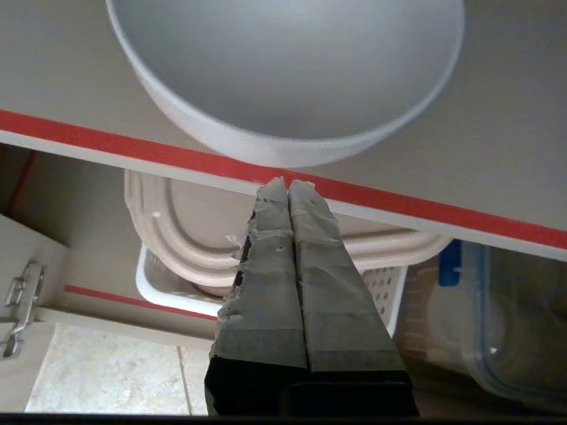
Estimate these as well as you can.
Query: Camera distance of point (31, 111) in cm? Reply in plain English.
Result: Point (31, 111) appears at a camera distance of 16 centimeters.
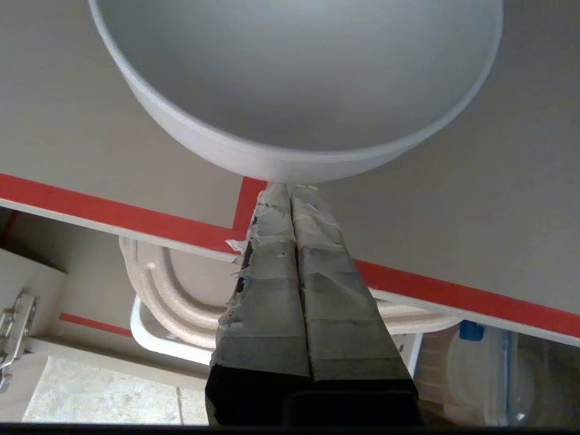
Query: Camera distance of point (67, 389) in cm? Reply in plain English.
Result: Point (67, 389) appears at a camera distance of 54 centimeters.
